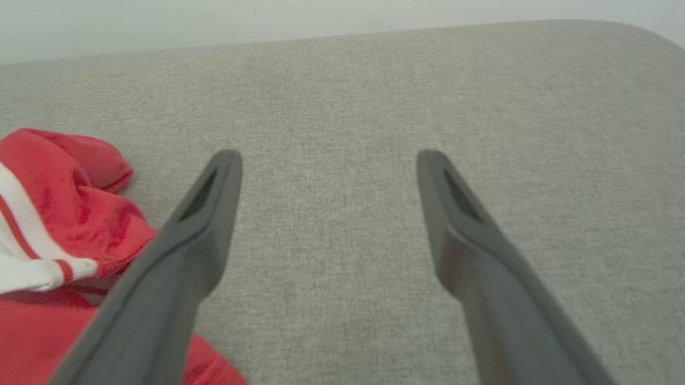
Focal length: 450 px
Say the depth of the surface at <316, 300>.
0.211 m
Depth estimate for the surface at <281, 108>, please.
0.315 m
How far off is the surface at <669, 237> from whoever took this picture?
0.231 m
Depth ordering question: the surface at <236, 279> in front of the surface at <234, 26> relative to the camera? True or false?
True
